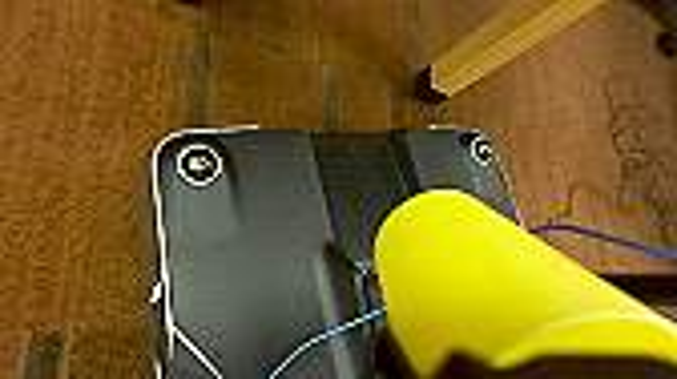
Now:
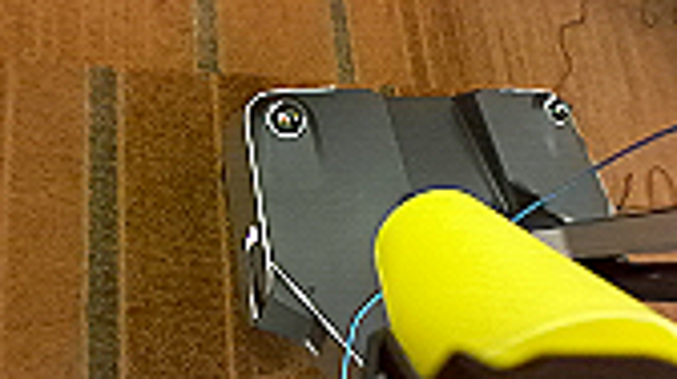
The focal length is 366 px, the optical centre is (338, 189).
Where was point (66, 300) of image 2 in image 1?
out of view
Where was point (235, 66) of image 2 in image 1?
hidden
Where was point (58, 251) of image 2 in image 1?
out of view
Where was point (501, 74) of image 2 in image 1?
hidden
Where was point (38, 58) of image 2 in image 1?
out of view
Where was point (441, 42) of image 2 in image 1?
hidden
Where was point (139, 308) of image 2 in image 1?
out of view
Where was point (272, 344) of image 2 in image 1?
out of view
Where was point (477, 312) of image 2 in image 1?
on the gripper
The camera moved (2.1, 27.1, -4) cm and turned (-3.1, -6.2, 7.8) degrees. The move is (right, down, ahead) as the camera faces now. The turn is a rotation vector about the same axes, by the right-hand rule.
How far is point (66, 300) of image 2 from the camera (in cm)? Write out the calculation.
Match in image 1: out of view, so can't triangulate
Depth ≈ 61.6 cm
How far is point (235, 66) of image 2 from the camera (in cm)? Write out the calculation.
Match in image 1: hidden, so can't triangulate
Depth ≈ 80.6 cm
